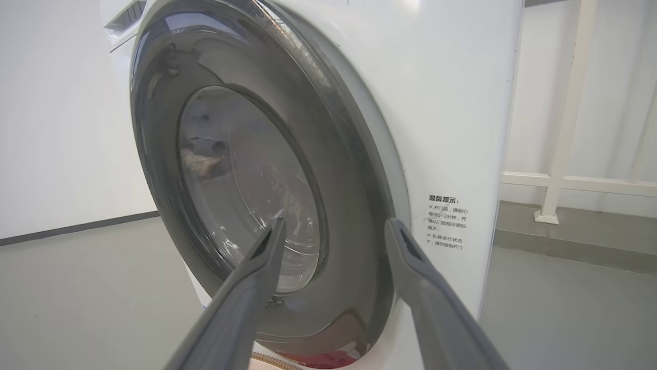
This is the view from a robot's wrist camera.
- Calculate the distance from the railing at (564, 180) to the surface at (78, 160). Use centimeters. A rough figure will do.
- 212 cm
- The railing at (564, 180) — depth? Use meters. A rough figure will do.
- 0.73 m
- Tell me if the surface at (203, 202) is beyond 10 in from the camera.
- Yes
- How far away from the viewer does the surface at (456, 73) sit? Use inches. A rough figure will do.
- 6 in
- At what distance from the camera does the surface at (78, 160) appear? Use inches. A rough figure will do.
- 51 in
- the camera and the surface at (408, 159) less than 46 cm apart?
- Yes
